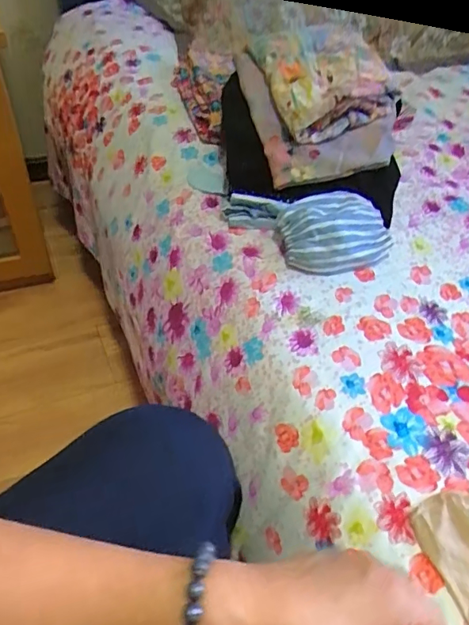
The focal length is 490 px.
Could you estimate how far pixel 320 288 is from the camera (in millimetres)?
550

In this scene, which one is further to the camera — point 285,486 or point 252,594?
point 285,486

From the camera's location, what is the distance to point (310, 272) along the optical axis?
55.2cm

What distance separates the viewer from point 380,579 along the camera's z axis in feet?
0.902

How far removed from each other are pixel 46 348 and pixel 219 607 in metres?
0.878

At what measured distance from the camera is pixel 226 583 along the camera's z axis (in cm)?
26.5

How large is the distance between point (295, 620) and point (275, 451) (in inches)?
8.86

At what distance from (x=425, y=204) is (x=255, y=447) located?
393 mm

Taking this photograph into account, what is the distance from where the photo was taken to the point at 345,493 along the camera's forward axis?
0.425m

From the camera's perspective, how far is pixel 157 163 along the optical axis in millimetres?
706

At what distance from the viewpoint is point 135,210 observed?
715mm

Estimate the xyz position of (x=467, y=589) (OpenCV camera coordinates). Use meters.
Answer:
(0.174, 0.207, 0.368)

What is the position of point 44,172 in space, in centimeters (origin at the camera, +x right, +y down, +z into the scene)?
(-51.1, -37.7, 133.0)

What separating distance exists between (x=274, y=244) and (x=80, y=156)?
1.411 ft

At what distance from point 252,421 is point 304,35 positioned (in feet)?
1.572

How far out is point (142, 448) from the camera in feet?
1.423

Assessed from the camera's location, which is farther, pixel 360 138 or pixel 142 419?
pixel 360 138

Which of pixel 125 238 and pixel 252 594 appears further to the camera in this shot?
pixel 125 238

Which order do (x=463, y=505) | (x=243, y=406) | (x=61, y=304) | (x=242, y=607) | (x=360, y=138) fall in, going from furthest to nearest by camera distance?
(x=61, y=304) > (x=360, y=138) > (x=243, y=406) > (x=463, y=505) > (x=242, y=607)

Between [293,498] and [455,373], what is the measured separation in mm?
201

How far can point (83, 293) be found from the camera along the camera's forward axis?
1.176 meters

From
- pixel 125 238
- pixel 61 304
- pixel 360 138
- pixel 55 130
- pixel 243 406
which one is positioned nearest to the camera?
pixel 243 406

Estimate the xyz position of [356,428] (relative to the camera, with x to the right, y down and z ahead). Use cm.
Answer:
(11.2, 10.7, 45.3)
